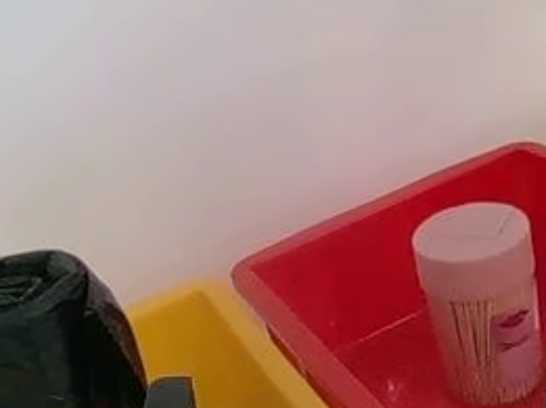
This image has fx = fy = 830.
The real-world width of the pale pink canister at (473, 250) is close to 4.6 cm.
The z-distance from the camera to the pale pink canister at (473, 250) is 34.6 cm.
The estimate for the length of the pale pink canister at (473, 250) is 9.1 cm.
